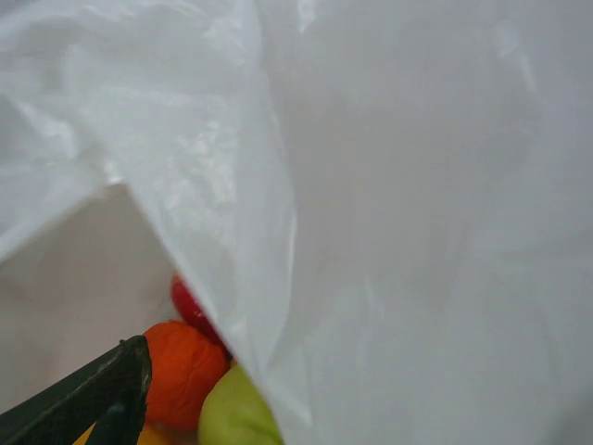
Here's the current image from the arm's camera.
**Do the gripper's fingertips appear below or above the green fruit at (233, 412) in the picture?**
Above.

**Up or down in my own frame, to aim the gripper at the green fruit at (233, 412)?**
Down.

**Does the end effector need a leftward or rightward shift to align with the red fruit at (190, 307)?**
Left.

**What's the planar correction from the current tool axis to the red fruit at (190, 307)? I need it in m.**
0.075 m left; 0.080 m down.

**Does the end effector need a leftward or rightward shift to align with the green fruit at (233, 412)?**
Left.

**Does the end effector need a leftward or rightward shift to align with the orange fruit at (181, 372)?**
Left.

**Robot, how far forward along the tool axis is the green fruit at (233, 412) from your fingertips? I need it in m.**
0.037 m.

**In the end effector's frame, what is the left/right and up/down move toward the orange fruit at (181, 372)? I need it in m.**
0.068 m left; 0.086 m down.

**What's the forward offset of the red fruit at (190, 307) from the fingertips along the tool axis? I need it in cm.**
11.7 cm.

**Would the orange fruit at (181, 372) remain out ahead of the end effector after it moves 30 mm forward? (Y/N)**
Y.

